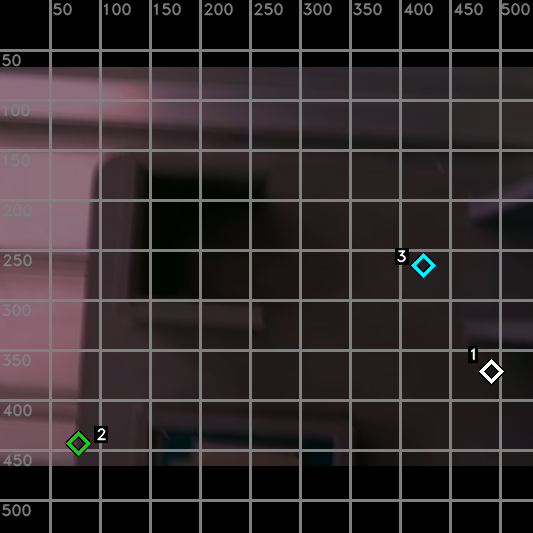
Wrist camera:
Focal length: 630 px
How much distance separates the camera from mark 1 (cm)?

18.4 centimeters, roughly.

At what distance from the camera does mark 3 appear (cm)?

About 18.5 centimeters.

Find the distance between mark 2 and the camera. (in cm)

The depth is 17.1 centimeters.

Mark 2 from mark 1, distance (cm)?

11.8 centimeters

